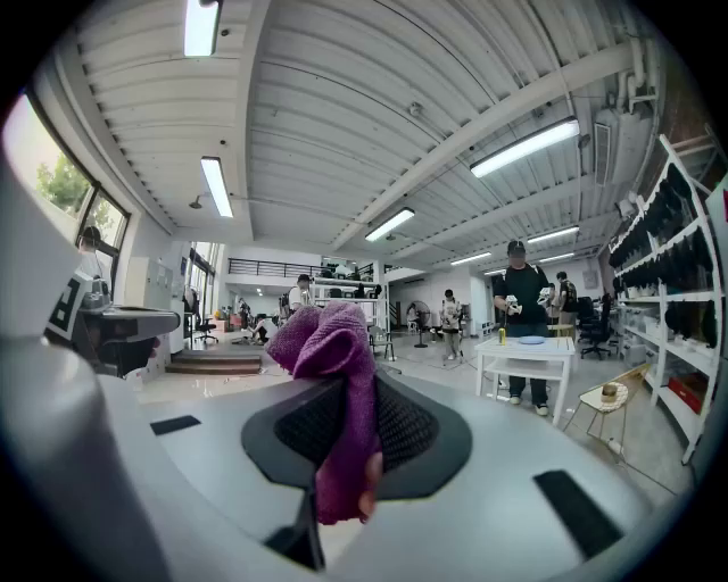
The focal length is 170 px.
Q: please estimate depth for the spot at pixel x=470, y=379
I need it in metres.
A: about 2.32 metres
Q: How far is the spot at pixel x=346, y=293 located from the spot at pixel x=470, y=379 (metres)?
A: about 3.06 metres
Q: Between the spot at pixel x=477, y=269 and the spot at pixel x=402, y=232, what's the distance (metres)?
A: about 3.52 metres
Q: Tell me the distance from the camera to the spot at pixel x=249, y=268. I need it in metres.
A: about 6.01 metres
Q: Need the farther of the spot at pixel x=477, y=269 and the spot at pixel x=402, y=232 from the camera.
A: the spot at pixel x=477, y=269
